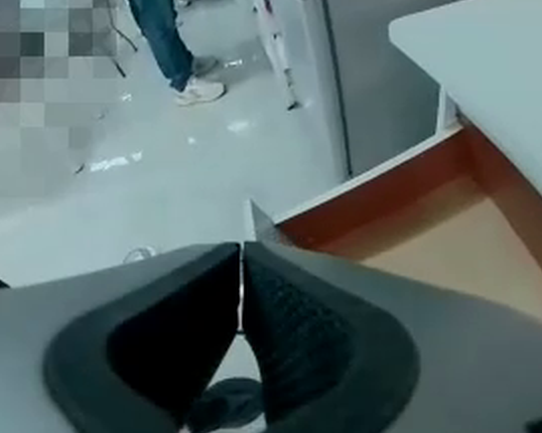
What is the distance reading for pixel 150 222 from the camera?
1.246 metres

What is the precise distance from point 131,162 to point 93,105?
3.009 ft

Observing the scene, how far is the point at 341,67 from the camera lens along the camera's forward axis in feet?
2.227

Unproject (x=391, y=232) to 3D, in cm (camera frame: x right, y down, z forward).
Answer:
(17.4, 2.9, 45.0)

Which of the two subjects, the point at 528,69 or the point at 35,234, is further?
the point at 35,234

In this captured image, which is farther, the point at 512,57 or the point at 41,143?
the point at 41,143

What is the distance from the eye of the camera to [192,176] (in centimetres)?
133.4

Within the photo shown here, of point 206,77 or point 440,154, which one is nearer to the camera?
point 440,154

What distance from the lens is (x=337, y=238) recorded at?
0.481 m

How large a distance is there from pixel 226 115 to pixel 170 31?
21.68 inches

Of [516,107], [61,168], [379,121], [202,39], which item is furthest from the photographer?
[202,39]

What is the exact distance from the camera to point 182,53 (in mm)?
1447

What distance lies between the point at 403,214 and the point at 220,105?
1.363 meters

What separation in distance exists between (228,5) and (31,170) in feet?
7.823

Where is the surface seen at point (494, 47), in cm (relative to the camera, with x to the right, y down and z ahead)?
(20.9, -13.3, 21.5)

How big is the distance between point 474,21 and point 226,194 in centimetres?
107.8

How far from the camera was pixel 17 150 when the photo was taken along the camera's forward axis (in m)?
1.864

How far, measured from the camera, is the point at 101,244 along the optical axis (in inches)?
48.40

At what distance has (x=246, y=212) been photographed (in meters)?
0.390

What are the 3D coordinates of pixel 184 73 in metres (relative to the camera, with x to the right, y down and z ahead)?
(-0.493, -0.782, 1.533)

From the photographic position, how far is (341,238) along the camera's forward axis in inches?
18.87

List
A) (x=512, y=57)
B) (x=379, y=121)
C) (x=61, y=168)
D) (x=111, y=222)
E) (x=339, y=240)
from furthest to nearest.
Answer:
1. (x=61, y=168)
2. (x=111, y=222)
3. (x=379, y=121)
4. (x=339, y=240)
5. (x=512, y=57)

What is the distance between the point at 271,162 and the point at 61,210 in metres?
1.092
